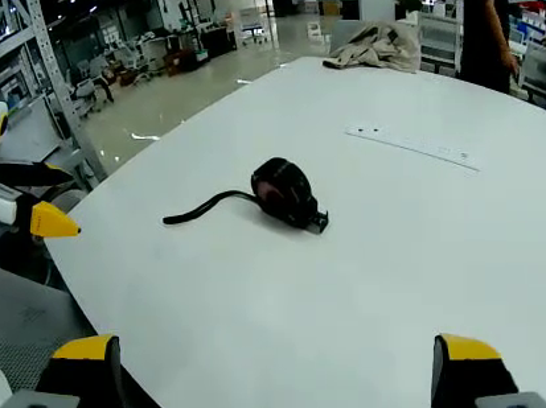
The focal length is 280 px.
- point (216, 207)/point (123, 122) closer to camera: point (216, 207)
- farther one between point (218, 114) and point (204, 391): point (218, 114)
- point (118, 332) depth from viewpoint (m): 0.31
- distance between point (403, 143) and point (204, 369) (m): 0.52
